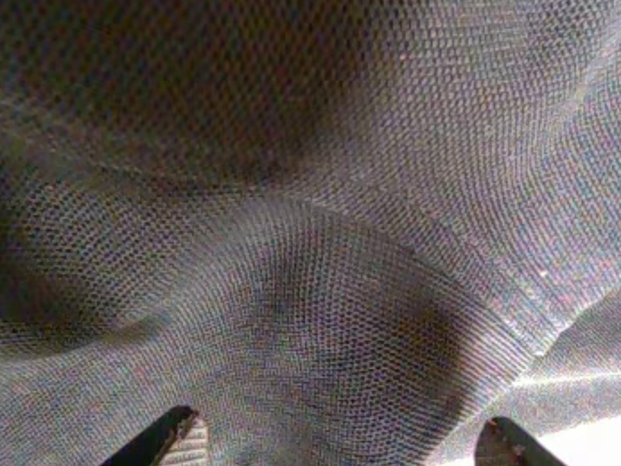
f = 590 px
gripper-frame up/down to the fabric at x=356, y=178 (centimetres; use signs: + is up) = 4.5
